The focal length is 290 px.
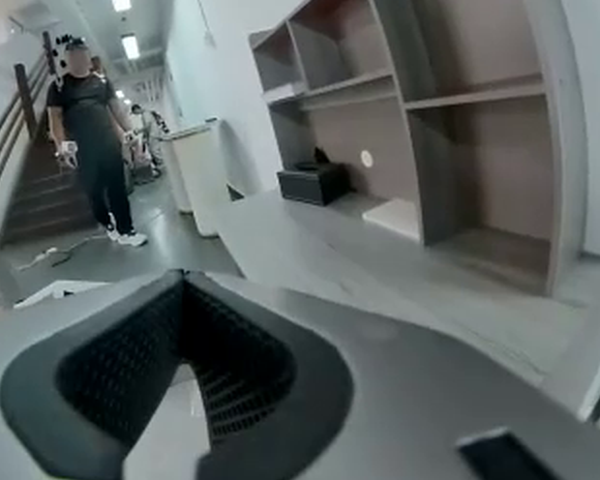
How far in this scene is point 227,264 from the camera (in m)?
1.723

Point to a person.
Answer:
(86,132)

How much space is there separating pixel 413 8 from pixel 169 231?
7.430 feet

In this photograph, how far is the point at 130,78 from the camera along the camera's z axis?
10.866 ft

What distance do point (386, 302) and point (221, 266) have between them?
1323mm

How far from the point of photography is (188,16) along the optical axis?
191.7 cm

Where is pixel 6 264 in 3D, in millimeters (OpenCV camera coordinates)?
(-2551, 477, 1907)

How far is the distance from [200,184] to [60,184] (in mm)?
2260

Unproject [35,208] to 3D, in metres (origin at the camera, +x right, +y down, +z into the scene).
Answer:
(-2.976, -0.133, 2.524)

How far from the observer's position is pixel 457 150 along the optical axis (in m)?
0.606

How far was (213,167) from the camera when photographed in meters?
1.929

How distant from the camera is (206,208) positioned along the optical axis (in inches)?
79.16

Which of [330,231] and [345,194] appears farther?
[345,194]

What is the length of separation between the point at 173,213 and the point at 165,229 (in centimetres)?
34.5

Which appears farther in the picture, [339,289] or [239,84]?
[239,84]

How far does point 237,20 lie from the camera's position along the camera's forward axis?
1200 millimetres

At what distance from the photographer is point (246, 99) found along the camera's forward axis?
5.100ft

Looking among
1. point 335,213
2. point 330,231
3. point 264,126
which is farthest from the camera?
point 264,126
